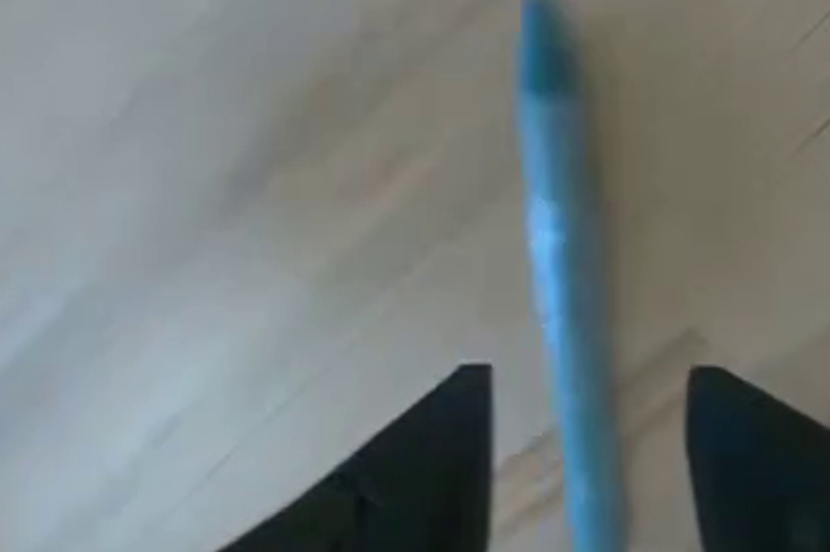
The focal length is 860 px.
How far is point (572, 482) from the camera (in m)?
0.137
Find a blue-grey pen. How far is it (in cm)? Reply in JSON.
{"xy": [566, 281], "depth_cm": 12.6}
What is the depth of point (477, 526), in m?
0.088
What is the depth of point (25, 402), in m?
0.141
